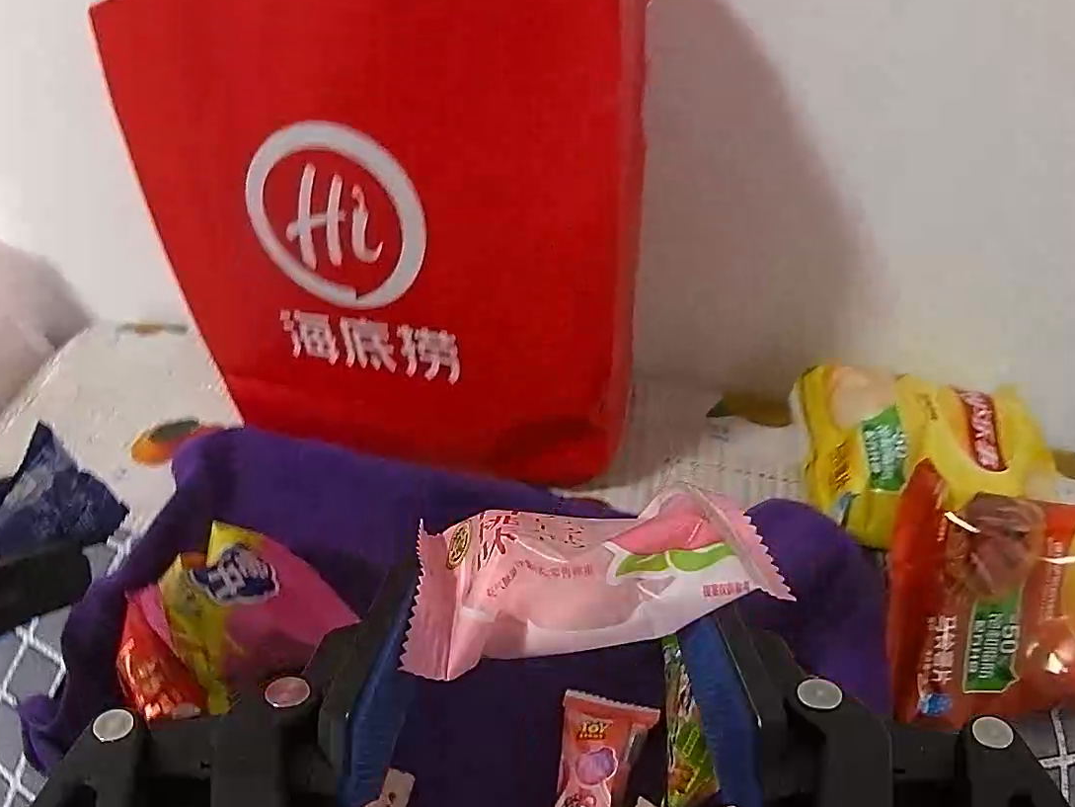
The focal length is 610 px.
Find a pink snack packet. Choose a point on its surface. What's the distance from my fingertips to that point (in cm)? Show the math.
Where the fingertips would meet: at (559, 587), depth ≈ 12.9 cm
Pink snack packet: at (511, 585), depth ≈ 10.3 cm
Forward = object depth - fingertip depth = 10.3 - 12.9 = -2.6 cm
Right of the fingertips ≈ -0.8 cm
Down from the fingertips ≈ -0.8 cm
Straight-line distance = √(forward² + right² + down²) = √((-2.6)² + (-0.8)² + (-0.8)²) = 2.8 cm
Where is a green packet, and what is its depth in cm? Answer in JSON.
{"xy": [692, 780], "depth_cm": 18.6}
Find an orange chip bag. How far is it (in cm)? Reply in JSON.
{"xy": [1022, 603], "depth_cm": 19.8}
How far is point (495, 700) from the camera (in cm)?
23.3
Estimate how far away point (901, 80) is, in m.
0.24
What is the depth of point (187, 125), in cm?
19.7
